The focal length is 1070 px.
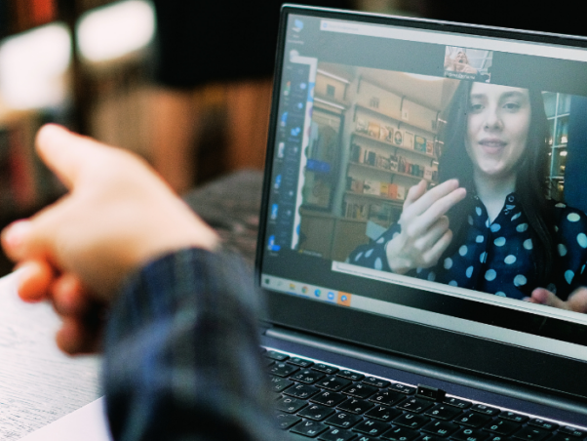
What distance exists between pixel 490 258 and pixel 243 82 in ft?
6.76

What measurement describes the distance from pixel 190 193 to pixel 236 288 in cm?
90

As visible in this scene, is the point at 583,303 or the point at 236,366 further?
the point at 583,303

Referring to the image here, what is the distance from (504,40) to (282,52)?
211 mm

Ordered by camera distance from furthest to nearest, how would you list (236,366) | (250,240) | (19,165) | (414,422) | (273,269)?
(19,165), (250,240), (273,269), (414,422), (236,366)

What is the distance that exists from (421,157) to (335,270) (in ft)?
0.45

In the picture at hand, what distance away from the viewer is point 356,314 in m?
0.97

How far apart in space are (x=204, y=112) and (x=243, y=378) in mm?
3163

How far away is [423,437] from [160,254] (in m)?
0.34

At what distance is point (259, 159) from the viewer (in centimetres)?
330

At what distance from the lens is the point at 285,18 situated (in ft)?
3.28

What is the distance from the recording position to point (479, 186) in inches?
35.5

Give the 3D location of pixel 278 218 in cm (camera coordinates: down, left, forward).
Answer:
(0, 1, 101)

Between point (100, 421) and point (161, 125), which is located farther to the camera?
point (161, 125)

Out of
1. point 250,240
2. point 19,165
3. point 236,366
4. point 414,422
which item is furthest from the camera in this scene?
point 19,165

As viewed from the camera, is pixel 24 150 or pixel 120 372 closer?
pixel 120 372

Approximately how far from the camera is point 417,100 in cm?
94

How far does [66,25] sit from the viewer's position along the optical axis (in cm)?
305

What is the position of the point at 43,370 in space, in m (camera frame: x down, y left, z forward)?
(0.14, 0.23, 1.00)

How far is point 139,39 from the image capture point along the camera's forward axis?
11.4 ft

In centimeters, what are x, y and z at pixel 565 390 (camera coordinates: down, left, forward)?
(14, -22, 88)

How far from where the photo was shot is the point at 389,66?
3.13ft

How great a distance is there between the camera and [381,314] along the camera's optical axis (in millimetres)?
960
